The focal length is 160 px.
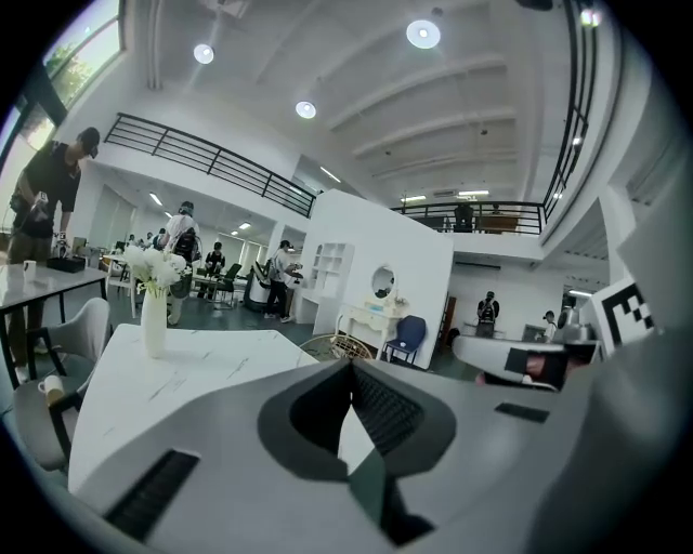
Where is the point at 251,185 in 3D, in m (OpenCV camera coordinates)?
(-2.410, -2.344, 3.486)

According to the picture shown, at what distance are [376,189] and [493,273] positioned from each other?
216.33 inches

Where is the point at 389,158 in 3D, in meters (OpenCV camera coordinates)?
(1.601, -4.515, 5.274)

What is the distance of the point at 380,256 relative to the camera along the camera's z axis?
2.787 metres

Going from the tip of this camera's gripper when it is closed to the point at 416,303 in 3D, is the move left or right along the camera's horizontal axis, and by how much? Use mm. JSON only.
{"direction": "right", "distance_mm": 1000}

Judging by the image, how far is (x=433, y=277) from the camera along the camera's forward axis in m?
2.150

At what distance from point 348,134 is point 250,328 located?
6457 mm

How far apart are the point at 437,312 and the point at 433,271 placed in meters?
0.580

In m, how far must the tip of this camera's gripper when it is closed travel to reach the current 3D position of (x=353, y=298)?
2.949

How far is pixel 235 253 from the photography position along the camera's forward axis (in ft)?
22.304

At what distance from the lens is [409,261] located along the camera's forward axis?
2422 millimetres

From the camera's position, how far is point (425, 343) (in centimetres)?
205.9

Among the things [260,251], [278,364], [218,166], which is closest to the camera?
[278,364]

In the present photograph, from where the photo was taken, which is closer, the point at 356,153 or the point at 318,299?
the point at 318,299

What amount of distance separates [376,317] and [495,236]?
307.1cm

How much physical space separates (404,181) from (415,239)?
5175mm

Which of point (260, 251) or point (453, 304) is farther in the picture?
point (260, 251)

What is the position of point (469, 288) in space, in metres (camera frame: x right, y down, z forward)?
(3.058, 0.268, 3.523)

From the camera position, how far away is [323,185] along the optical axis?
616.6 centimetres

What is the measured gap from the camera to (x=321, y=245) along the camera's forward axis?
359.3cm

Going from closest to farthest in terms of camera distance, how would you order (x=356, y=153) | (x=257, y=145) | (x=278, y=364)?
1. (x=278, y=364)
2. (x=257, y=145)
3. (x=356, y=153)

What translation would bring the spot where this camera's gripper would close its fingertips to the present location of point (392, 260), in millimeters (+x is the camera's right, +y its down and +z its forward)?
(743, -341, 2513)

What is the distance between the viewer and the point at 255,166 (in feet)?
10.911

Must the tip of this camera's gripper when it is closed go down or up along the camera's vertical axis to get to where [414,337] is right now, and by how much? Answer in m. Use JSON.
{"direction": "down", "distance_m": 0.726}

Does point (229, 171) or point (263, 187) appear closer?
point (229, 171)

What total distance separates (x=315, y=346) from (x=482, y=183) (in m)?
7.675

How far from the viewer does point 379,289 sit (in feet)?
9.195
